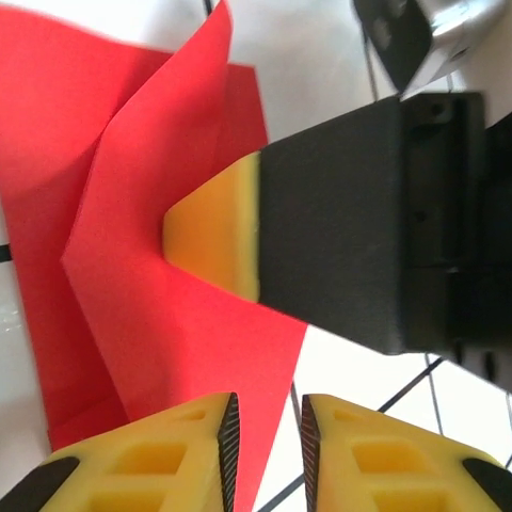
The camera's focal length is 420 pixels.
wrist image vertical delta from the tool axis to the red sheet at x=134, y=338: up by 0.1 cm
the red sheet at x=134, y=338 forward separation from the fingertips along the gripper's pointing direction: 2.5 cm
lateral move to align with the red sheet at x=134, y=338: left by 3.7 cm
